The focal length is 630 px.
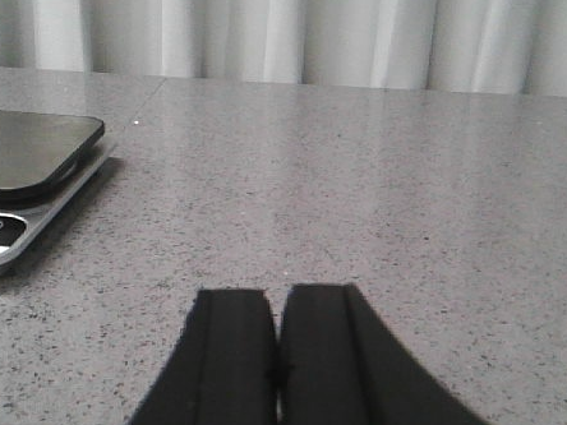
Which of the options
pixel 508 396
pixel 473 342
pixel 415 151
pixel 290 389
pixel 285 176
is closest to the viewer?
pixel 290 389

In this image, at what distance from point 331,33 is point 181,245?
1.578 ft

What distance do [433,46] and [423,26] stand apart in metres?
0.035

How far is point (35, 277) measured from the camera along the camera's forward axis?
12.97 inches

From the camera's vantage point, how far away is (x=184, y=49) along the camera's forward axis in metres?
0.765

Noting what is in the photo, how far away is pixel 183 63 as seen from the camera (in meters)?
0.771

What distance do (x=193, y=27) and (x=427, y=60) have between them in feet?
0.962

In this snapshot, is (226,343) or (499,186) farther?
(499,186)

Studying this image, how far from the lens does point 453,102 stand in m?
0.728

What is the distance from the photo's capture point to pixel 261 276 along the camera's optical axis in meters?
0.346

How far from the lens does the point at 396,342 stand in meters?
0.094

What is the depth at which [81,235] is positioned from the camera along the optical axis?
37.5 cm

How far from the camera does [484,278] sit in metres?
0.360

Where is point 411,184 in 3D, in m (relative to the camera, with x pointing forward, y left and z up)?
(0.487, -0.099, 0.022)

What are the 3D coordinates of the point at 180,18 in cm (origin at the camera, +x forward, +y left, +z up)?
(74.7, 12.5, 23.6)

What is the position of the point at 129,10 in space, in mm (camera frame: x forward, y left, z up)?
(763, 192, 251)

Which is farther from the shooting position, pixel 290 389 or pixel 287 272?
pixel 287 272

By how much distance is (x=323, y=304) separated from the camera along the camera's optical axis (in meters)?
0.107

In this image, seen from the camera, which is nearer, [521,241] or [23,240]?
[23,240]

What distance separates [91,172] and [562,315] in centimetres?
29.4

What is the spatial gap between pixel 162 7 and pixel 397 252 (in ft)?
1.638

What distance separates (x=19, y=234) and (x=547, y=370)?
0.263 metres

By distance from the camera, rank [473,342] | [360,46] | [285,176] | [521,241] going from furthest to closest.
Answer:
[360,46] > [285,176] > [521,241] > [473,342]
